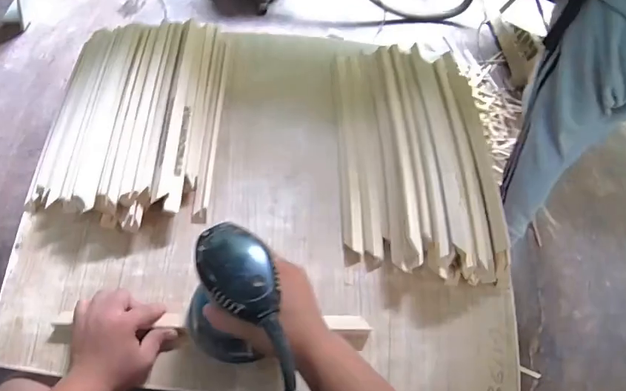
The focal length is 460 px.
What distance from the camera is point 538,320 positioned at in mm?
1229

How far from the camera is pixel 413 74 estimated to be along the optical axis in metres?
0.748

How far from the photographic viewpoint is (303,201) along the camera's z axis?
2.153 feet

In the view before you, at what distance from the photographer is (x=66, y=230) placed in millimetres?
574

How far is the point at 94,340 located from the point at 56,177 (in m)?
0.267

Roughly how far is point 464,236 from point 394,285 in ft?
0.386

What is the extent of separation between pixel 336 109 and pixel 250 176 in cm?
19.7

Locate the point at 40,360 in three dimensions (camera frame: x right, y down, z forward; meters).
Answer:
(-0.346, 0.207, 0.481)

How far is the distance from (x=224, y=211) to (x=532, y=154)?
0.735 metres

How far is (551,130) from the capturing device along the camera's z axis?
898mm

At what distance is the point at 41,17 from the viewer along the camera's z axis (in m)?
1.679

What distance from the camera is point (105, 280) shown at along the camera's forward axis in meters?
0.558

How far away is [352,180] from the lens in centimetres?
68.1

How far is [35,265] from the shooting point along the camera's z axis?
21.69 inches

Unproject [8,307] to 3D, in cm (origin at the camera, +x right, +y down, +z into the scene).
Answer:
(-41.5, 14.3, 51.2)

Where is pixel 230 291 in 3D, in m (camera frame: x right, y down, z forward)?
(-0.077, 0.089, 0.413)

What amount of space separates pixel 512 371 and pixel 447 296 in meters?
0.144

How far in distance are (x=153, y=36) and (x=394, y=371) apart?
66.1 centimetres
